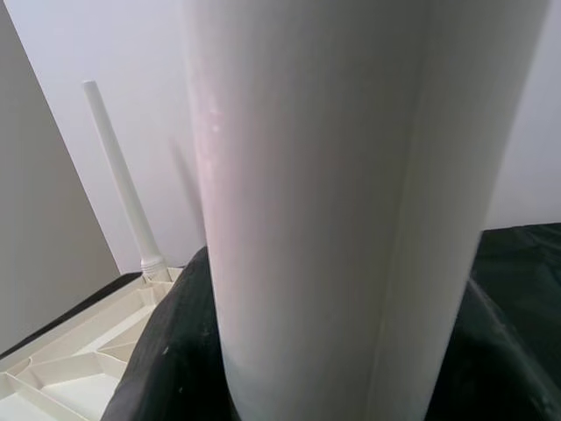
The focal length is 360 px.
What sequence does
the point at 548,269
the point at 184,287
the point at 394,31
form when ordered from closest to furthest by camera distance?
the point at 394,31 < the point at 184,287 < the point at 548,269

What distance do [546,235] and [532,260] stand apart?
0.065 meters

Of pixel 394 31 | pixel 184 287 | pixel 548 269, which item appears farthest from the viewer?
pixel 548 269

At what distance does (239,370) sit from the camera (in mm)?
59

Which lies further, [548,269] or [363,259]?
[548,269]

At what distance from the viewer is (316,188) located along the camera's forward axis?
51 mm

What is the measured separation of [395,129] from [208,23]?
0.030m

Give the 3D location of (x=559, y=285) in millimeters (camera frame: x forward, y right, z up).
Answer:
(397, 314, -88)

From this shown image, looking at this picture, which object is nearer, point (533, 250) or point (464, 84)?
point (464, 84)

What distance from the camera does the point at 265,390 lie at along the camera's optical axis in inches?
2.27

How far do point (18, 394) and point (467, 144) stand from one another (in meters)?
0.512

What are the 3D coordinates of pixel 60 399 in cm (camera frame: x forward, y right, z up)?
(36.9, -22.9, -20.1)

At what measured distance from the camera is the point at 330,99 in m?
0.047

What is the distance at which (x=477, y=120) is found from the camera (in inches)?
1.97

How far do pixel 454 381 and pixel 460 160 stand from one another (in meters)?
0.038

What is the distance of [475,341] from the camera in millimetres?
61

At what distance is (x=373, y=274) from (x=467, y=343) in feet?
0.076

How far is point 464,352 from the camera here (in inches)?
2.42

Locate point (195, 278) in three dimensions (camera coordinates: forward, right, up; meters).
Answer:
(0.067, -0.016, -0.014)

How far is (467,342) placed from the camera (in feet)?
0.203

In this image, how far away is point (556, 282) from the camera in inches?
15.89

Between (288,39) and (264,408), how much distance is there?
2.22 inches

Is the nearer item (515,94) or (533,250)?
(515,94)
